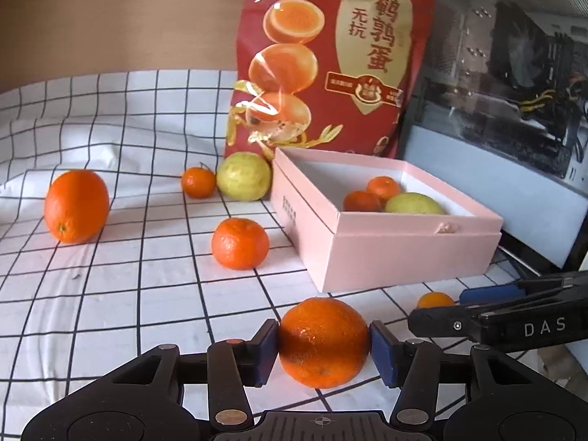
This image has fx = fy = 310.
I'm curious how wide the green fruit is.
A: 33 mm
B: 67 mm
B: 67 mm
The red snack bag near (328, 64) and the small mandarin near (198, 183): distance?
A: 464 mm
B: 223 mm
B: 223 mm
